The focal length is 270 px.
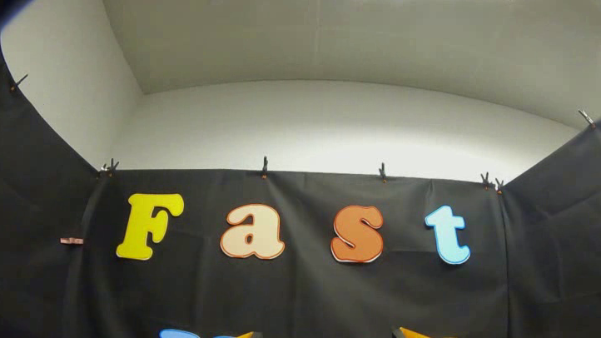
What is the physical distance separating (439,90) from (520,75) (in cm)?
79.1

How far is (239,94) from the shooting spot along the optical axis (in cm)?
188.2

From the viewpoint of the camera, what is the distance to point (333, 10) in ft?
4.642

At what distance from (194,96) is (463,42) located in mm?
2040

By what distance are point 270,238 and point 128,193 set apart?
71.2 cm

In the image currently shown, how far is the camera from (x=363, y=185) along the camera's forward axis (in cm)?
99.5

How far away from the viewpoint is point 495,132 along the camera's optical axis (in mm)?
1578

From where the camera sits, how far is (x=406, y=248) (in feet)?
2.712

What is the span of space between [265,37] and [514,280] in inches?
82.34

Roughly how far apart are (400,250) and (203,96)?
71.95 inches

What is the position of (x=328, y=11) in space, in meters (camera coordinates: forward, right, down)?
(1.424, 0.133, -1.183)

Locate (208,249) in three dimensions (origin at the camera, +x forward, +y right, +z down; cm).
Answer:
(84.9, -32.5, 30.3)

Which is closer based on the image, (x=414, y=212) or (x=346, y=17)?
(x=414, y=212)

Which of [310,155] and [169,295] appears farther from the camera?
[310,155]

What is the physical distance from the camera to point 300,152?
1466 mm

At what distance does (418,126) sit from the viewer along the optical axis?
159.1cm

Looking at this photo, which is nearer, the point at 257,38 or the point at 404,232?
the point at 404,232

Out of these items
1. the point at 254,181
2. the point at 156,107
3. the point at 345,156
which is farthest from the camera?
the point at 156,107

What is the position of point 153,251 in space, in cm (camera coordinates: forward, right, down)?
(84.4, -55.9, 32.3)

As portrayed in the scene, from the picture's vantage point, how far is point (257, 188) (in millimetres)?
1006

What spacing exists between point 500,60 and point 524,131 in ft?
2.334

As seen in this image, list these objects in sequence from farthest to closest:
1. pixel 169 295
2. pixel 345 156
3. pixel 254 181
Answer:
pixel 345 156 → pixel 254 181 → pixel 169 295

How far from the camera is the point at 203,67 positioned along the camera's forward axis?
6.104 ft
